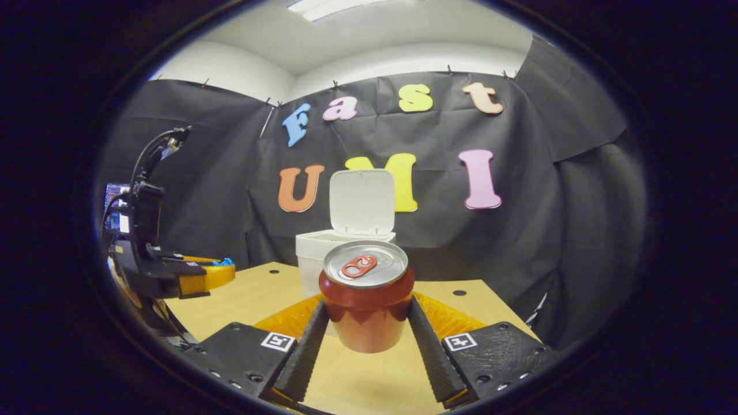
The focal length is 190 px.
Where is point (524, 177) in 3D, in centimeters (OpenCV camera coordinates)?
(69.0, -18.5, 61.1)

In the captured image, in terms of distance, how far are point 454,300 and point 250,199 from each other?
131.6 centimetres

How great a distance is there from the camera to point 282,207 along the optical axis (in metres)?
0.999

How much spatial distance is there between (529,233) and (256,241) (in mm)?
1555

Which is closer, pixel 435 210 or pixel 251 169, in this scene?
pixel 435 210

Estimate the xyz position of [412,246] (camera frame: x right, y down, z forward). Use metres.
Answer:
(0.177, 0.168, 0.796)

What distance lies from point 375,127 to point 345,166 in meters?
0.299

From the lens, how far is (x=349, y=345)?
0.117 metres

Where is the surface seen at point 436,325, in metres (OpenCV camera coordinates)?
(0.037, 0.073, 0.083)

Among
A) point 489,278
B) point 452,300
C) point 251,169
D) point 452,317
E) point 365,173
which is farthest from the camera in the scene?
point 251,169

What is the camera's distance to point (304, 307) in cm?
10.8

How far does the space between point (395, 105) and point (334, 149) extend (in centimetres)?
45.5

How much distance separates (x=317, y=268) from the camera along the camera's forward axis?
34.2cm

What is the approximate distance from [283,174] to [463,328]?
3.886ft

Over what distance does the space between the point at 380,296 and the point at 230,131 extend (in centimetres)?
141.3

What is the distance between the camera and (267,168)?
1.054 m

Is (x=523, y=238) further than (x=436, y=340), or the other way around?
(x=523, y=238)

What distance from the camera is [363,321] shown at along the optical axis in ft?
0.319

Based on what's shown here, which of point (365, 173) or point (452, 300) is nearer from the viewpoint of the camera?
point (365, 173)

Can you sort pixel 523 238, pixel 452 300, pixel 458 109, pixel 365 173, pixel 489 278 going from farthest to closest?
pixel 458 109 > pixel 489 278 > pixel 523 238 > pixel 452 300 > pixel 365 173

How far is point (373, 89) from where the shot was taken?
0.931m

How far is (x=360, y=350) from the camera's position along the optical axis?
0.116 metres

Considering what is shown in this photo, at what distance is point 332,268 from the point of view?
107 mm
